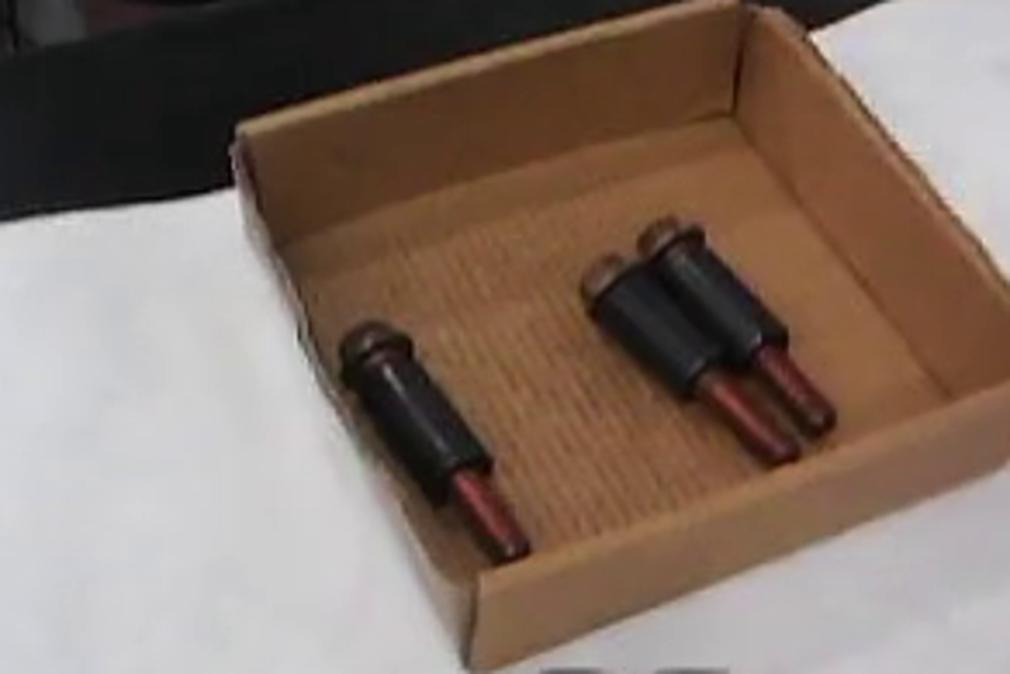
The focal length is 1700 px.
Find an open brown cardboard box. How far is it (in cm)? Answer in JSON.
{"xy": [741, 537], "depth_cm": 38.8}
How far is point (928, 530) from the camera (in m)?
0.420
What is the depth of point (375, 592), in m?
0.396
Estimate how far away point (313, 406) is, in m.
0.429
